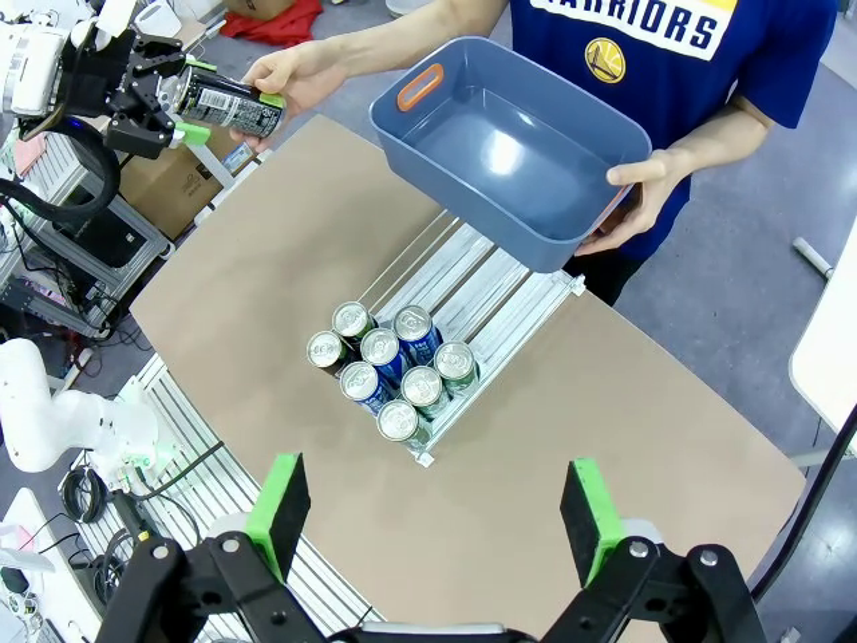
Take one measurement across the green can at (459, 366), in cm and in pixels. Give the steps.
Physical span ≈ 4.5 cm
Opposite edges: (442, 376), (474, 359)
Span in the image = √((474 - 442)² + (376 - 359)²) = 36 px
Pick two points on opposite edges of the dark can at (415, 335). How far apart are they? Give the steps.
Physical span ≈ 4.7 cm
Opposite edges: (403, 343), (434, 324)
Span in the image = √((434 - 403)² + (343 - 324)²) = 36 px
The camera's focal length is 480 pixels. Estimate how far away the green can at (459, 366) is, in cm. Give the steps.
Depth = focal length × physical span / span in the image = 480 × 4.5 / 36 = 60.0 cm
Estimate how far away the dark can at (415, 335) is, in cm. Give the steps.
Depth = focal length × physical span / span in the image = 480 × 4.7 / 36 = 62.7 cm
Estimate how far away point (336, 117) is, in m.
2.09
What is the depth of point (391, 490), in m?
0.70
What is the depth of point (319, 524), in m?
0.70
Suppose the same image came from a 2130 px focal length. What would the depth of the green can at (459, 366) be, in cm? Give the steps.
Depth = focal length × physical span / span in the image = 2130 × 4.5 / 36 = 266.2 cm
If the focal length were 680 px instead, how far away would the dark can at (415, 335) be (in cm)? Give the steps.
Depth = focal length × physical span / span in the image = 680 × 4.7 / 36 = 88.8 cm
